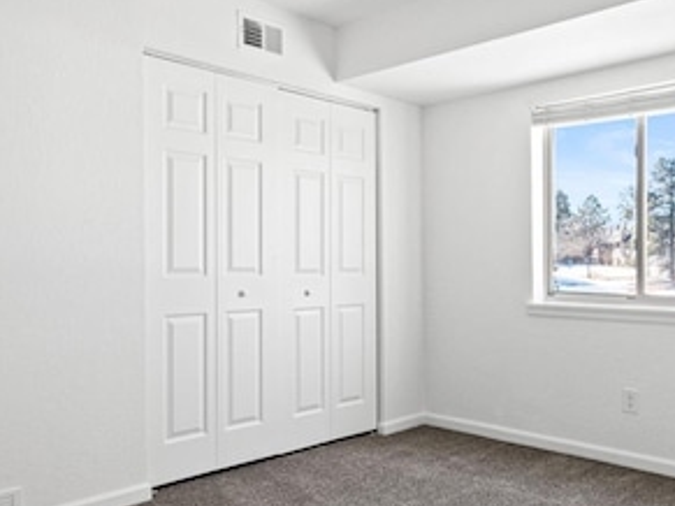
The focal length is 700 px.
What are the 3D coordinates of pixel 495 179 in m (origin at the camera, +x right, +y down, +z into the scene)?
(1.03, -0.47, 4.45)

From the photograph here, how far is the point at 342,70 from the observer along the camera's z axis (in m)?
4.31

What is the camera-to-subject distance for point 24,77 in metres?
3.15

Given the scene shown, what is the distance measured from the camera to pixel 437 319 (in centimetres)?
482

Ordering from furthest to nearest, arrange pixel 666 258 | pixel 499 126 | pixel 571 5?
pixel 499 126
pixel 666 258
pixel 571 5

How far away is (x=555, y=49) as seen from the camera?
138 inches

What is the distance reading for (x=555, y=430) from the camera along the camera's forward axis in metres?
4.09

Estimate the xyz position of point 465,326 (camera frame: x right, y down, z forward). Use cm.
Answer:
(87, 49, 463)

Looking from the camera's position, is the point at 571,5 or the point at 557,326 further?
the point at 557,326

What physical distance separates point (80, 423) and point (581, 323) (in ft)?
8.76

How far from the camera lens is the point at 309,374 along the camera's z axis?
4295 millimetres

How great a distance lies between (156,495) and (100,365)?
72 centimetres

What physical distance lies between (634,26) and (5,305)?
9.84 ft

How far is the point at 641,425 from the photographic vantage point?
3.66 metres

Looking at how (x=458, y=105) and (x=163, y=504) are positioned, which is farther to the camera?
(x=458, y=105)

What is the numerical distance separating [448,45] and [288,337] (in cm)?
188

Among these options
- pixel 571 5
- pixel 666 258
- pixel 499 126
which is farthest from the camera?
pixel 499 126

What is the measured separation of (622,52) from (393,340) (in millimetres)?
2310

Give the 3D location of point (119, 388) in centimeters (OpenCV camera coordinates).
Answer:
(-99, 63, 342)

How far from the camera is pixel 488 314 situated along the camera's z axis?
448 cm

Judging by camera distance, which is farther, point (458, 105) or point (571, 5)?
point (458, 105)

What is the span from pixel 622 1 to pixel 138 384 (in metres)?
2.79

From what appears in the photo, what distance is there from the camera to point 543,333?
4167 mm
